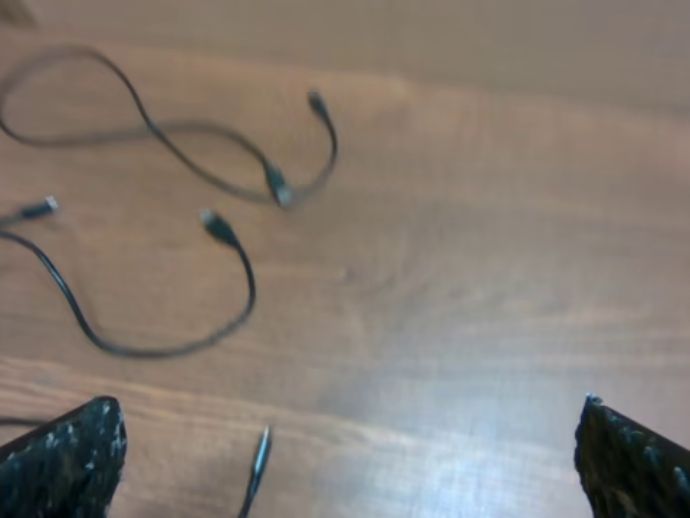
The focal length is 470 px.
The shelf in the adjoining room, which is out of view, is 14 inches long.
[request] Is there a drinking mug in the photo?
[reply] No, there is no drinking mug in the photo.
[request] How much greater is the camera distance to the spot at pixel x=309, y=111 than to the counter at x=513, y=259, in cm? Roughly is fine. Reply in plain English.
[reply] Relative to the camera, the spot at pixel x=309, y=111 is deeper than the counter at x=513, y=259 by 9 centimetres.
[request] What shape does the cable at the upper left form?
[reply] A loop with curving ends
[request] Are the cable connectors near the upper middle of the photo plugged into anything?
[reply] They are unplugged and lying loose on the surface.
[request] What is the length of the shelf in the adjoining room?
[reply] 14 inches
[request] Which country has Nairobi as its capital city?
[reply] Kenya
